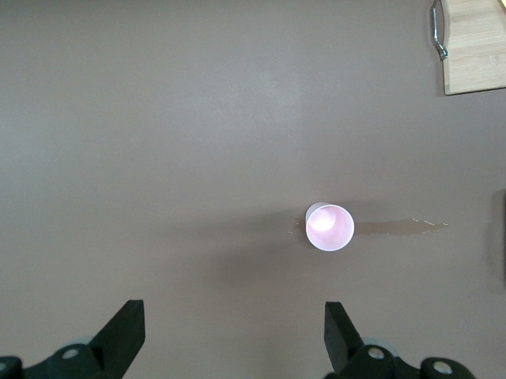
(1) How far must I push the gripper forward so the fingertips line up with the pink cup? Tell me briefly.
Solution: Looks like 38.4 centimetres.
(2) Need to know: does aligning with the pink cup require a leftward move of the jaws?
Solution: no
